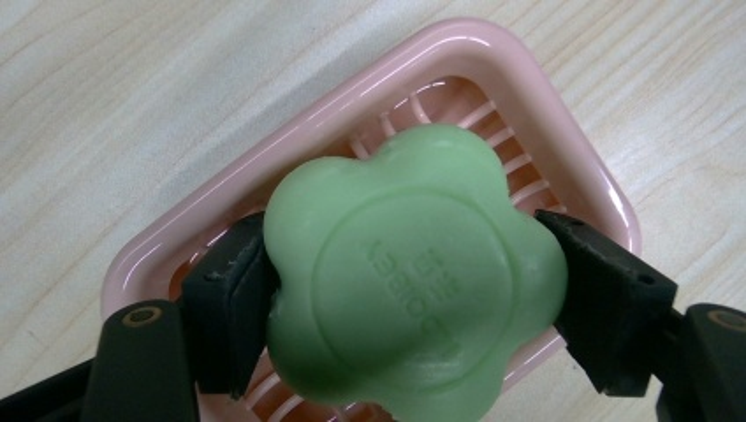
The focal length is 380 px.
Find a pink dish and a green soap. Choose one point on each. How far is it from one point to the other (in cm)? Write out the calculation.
Pink dish: pixel (461, 78), depth ≈ 11.0 cm
Green soap: pixel (423, 271), depth ≈ 6.9 cm
Difference across the image ≈ 5.2 cm
Depth difference = 11.0 - 6.9 = 4.1 cm
Total distance = √(difference across the image² + depth difference²) = √(5.2² + 4.1²) = 6.6 cm
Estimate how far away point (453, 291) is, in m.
0.07
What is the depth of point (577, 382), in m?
0.13
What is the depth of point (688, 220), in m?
0.13
